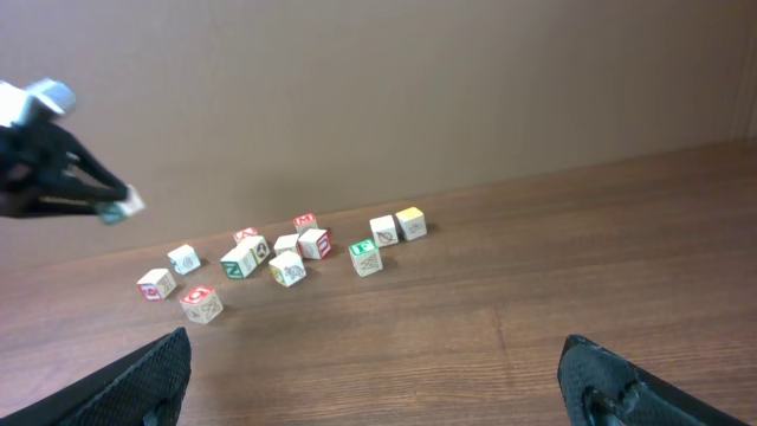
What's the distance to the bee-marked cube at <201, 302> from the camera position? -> The camera is 43.2 centimetres from the bee-marked cube at <201, 302>.
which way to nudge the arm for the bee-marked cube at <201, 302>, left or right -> Looks like left.
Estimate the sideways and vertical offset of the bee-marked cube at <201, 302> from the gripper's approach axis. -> To center the bee-marked cube at <201, 302> on the tool axis, the gripper moves 19.8 centimetres left and 20.1 centimetres down.
